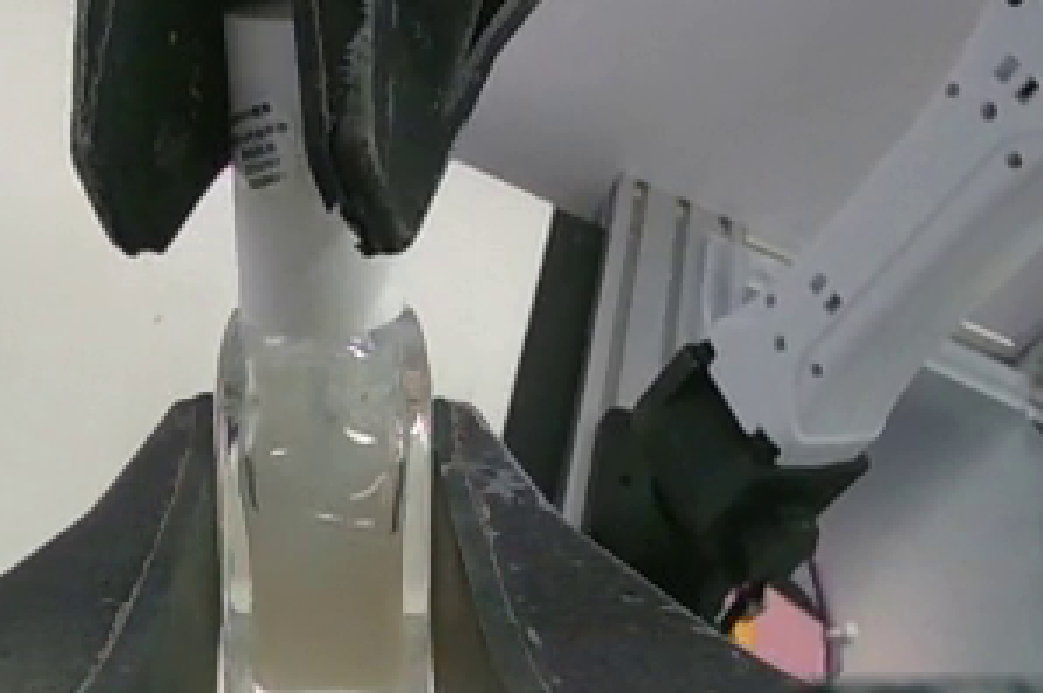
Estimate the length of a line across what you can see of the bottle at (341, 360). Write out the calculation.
True size ≈ 2.0 cm
Opposite edges: (222, 360), (425, 360)
Size in pixels = 425 - 222 = 203 px
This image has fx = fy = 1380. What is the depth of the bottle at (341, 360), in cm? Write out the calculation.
Distance = focal length * true size / size in pixels = 1380 * 2.0 / 203 = 13.6 cm
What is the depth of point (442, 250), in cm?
78.2
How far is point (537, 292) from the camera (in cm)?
79.2
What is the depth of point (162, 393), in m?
0.645
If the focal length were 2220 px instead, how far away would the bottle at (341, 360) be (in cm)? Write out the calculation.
Distance = focal length * true size / size in pixels = 2220 * 2.0 / 203 = 21.9 cm
